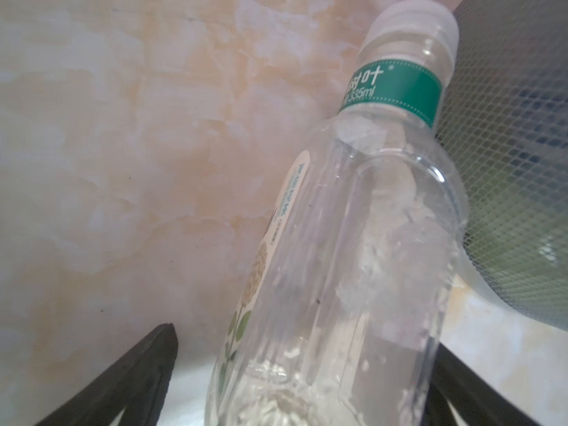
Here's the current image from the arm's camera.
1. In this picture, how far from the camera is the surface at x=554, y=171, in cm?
~8.8 cm
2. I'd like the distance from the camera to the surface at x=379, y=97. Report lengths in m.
~0.085 m
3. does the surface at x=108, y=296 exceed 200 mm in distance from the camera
No
